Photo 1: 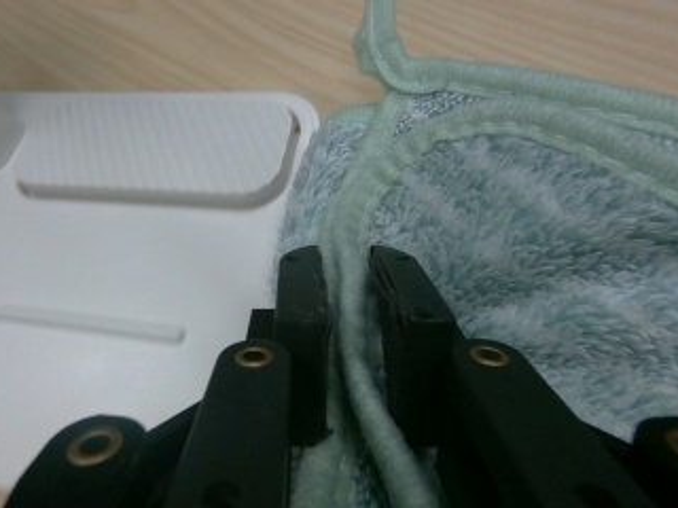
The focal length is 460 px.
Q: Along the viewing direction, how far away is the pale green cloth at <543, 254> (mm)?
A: 122
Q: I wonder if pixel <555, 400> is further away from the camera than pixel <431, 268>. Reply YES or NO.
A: NO
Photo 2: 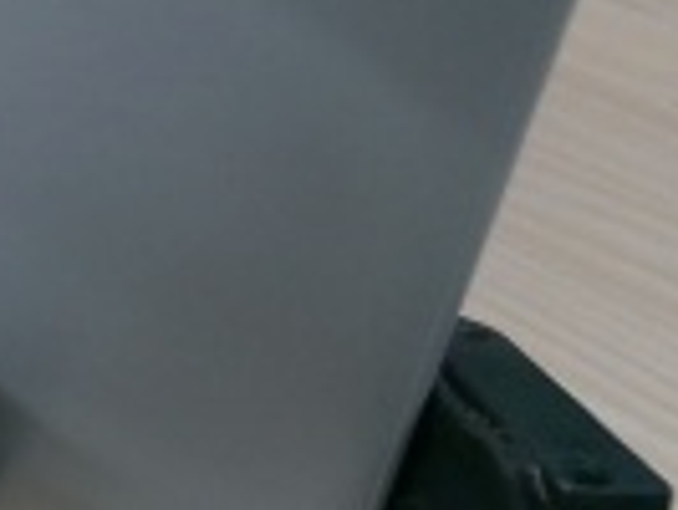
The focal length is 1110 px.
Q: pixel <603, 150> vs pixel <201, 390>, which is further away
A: pixel <603, 150>
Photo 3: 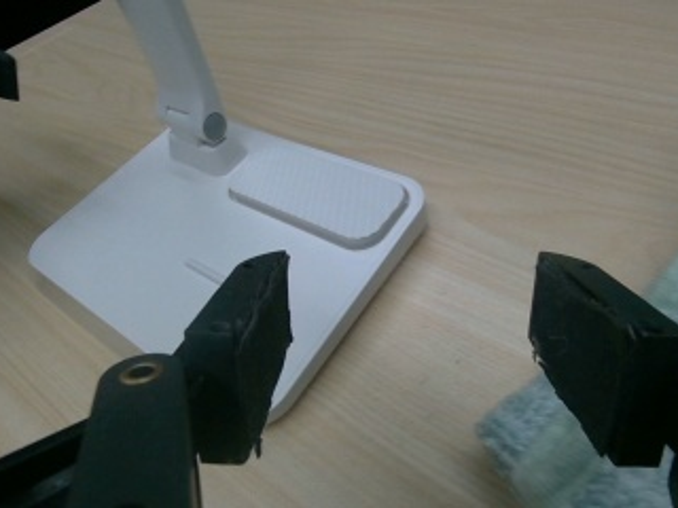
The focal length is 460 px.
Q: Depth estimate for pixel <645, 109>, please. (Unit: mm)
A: 228
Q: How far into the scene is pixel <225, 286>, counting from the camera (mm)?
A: 85
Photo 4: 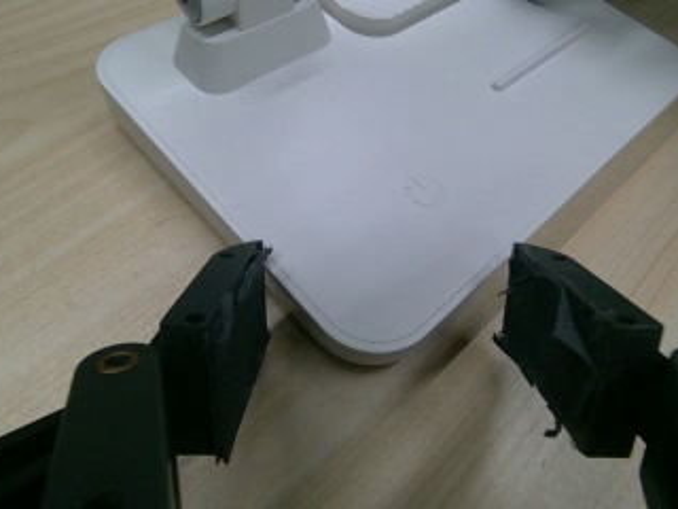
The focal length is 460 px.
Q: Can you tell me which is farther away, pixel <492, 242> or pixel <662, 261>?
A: pixel <662, 261>
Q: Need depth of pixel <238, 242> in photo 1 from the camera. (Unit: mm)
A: 126
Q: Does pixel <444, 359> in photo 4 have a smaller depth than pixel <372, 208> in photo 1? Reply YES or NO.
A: YES
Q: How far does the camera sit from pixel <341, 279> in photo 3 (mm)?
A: 180
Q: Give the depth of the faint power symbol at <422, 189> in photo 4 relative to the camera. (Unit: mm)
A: 112
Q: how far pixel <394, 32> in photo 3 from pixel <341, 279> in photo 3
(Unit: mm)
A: 235
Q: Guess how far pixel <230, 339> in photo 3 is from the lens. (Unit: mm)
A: 69
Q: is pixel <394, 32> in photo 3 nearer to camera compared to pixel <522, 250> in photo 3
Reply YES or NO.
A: NO
